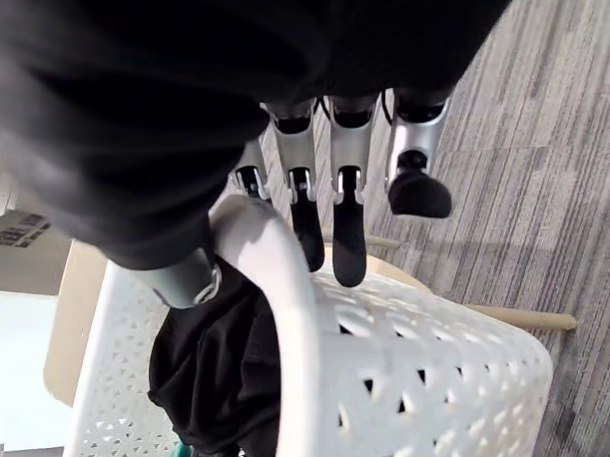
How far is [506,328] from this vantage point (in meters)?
0.157

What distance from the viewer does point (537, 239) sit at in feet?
1.982

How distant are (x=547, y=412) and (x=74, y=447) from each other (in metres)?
0.651

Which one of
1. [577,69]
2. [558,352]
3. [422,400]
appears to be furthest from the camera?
[577,69]

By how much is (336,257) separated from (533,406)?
0.123m

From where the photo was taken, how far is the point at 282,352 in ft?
0.277

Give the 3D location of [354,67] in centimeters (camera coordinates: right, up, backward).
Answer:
(1.1, 3.4, -6.9)

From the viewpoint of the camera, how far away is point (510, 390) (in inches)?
5.40

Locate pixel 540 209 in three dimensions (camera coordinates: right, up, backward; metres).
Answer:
(0.443, 0.036, -0.617)

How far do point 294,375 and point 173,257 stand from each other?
0.141 feet

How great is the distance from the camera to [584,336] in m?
0.509

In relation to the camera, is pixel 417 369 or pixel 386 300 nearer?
pixel 417 369

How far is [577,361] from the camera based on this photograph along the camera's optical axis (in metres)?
0.505

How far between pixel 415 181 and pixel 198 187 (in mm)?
74

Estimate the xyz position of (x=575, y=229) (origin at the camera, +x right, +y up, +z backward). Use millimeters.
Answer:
(463, -3, -561)

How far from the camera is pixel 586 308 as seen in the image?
516 mm

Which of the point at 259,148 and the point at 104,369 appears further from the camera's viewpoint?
the point at 104,369

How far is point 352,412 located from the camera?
8.4 centimetres

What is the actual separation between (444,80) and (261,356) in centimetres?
11.7

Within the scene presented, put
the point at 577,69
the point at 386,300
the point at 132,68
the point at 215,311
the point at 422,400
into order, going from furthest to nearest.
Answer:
1. the point at 577,69
2. the point at 215,311
3. the point at 386,300
4. the point at 422,400
5. the point at 132,68

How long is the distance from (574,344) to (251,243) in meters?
0.641

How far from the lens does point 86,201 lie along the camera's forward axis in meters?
0.051

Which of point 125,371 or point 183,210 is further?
point 125,371
